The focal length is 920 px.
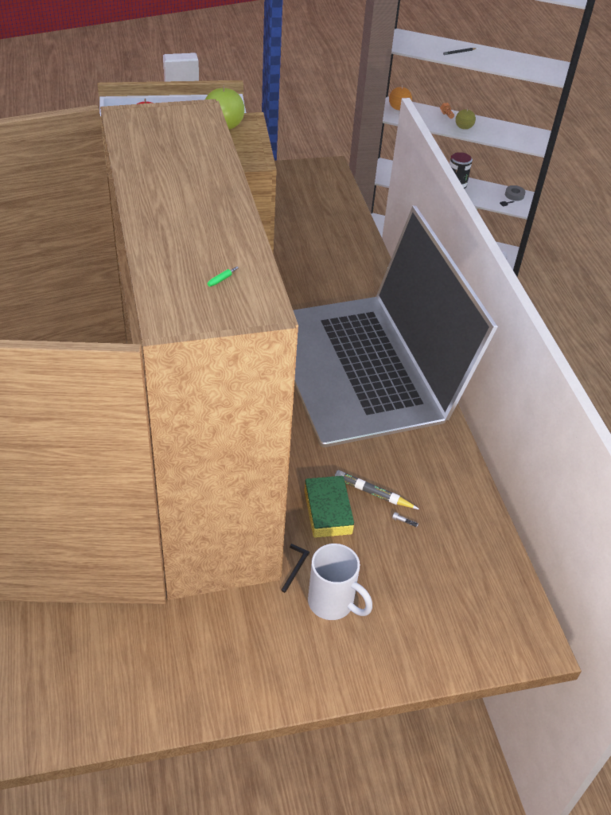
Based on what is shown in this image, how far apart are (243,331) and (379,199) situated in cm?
264.3

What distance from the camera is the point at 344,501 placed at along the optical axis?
1.472 meters

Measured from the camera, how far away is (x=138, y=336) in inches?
54.10

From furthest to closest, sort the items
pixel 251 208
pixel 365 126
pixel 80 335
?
1. pixel 365 126
2. pixel 80 335
3. pixel 251 208

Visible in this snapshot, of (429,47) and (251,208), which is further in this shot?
(429,47)

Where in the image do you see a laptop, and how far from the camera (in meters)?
(392, 346), 1.761 meters

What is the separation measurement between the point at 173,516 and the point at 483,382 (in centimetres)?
89.3

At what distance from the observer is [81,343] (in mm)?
993

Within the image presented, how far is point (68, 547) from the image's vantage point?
1247 mm

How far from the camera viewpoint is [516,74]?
277.7 centimetres

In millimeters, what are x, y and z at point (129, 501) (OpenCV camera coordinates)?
(-226, 121, 1177)

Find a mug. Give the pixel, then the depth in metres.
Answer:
(333,594), 1.304 metres

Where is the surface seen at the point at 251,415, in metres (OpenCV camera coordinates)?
(-0.065, 0.010, 1.116)

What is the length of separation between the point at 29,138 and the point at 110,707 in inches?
32.02

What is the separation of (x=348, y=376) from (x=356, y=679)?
0.597m

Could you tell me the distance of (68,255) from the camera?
4.898ft

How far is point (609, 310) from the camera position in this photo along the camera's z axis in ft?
10.336

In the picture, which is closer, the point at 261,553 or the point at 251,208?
the point at 251,208

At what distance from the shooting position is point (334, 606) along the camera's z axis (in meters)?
1.327
